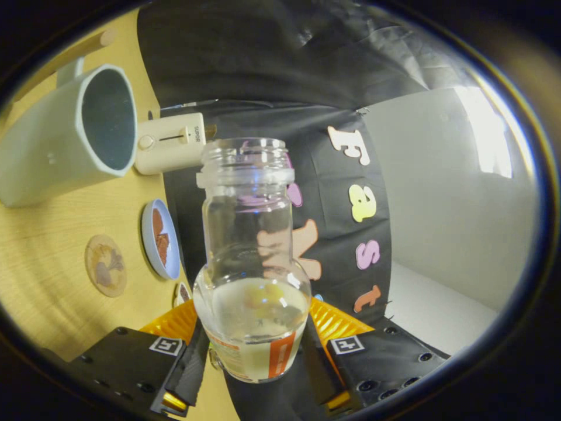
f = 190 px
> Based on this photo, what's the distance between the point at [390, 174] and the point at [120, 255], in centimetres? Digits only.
183.3
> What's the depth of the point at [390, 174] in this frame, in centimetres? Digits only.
149.2
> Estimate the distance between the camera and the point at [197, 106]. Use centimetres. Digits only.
84.2
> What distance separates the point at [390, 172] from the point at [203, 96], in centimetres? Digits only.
157.2
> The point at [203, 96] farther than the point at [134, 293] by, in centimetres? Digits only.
56.3
